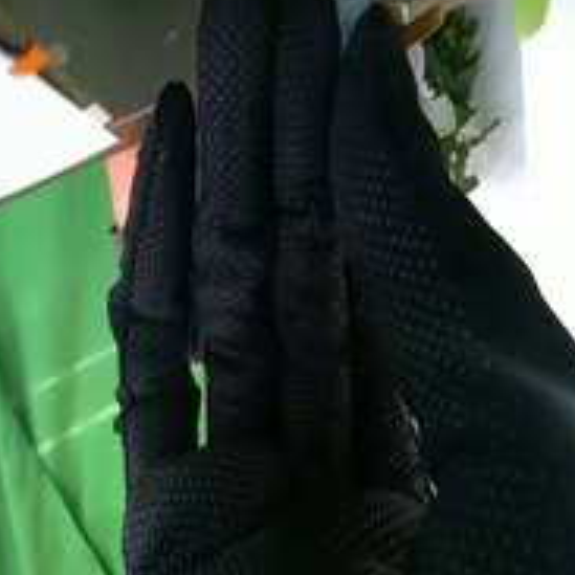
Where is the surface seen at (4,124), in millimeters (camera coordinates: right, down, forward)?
(-122, -40, 144)

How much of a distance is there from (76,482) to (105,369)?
0.254m

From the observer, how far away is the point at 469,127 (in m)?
3.033

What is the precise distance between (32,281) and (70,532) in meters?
0.533

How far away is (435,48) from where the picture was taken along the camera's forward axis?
2874 mm

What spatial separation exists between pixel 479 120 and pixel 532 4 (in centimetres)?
70.9

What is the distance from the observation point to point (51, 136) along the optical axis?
0.614 ft

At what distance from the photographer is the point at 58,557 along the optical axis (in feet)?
4.103

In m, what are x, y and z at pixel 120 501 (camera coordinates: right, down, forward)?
(-0.634, 0.457, 1.319)

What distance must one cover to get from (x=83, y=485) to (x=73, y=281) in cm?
42.7

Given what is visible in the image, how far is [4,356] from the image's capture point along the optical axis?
1147mm

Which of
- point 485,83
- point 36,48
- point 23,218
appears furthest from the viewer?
point 485,83

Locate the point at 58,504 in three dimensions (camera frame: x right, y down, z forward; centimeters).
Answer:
(-82.8, 44.0, 123.4)

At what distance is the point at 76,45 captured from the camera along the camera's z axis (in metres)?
0.112

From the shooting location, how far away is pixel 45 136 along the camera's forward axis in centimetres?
18.2

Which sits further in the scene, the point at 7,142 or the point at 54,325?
the point at 54,325

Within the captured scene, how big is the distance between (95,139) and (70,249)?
1.130m

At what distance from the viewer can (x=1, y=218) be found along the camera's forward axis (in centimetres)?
111.8

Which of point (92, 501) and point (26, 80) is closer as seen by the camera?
point (26, 80)

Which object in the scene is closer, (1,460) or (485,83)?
(1,460)

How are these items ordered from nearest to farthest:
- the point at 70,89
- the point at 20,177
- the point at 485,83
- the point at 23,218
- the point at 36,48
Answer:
the point at 36,48
the point at 70,89
the point at 20,177
the point at 23,218
the point at 485,83

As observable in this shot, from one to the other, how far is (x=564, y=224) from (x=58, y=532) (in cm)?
315.4

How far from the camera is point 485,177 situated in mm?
2970
